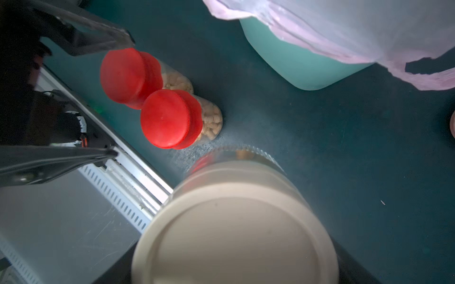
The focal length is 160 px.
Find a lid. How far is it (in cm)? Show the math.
Location: (171, 113)
Opposite edges: (140, 118), (201, 119)
Apparent size = √((201 - 140)² + (119 - 118)²) = 61 px
Real size ≈ 7.0 cm
Distance = focal length × real size / apparent size = 160 × 7.0 / 61 = 18.4 cm
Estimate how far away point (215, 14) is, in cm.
10.0
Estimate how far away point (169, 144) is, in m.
0.18
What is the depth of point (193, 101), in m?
0.20
